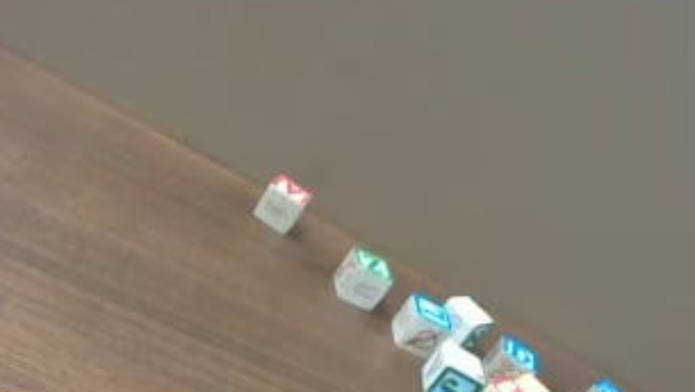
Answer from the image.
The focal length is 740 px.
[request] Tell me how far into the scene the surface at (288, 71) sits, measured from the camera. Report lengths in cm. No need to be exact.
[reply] Roughly 60 centimetres.
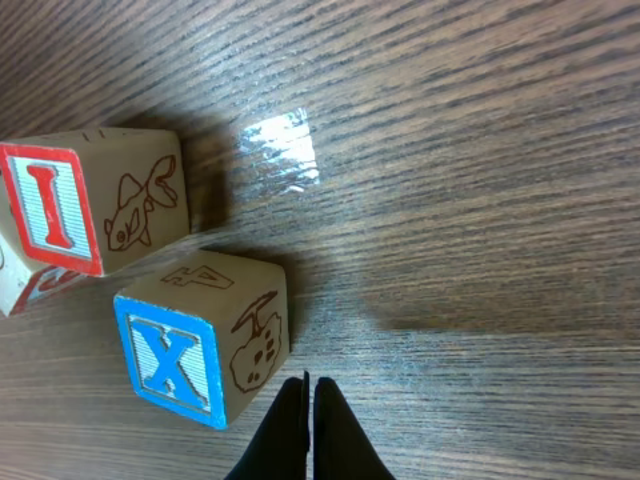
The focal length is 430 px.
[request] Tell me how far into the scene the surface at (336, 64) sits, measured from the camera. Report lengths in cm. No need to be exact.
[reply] Roughly 9 centimetres.
